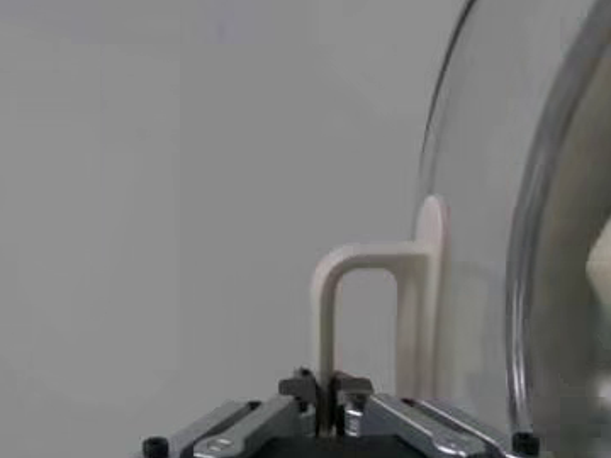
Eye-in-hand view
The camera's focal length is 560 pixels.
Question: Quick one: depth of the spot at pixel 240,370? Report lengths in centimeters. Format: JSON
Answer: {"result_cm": 52.6}

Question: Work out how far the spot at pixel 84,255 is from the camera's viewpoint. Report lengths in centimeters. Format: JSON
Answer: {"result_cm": 52.1}

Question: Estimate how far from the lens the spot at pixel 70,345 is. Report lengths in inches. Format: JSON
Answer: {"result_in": 20.6}

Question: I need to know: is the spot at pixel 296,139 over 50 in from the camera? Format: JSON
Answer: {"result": false}

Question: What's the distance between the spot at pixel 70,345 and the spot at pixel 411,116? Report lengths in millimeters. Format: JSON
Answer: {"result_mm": 388}

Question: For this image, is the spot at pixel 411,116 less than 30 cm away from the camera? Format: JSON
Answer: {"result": false}

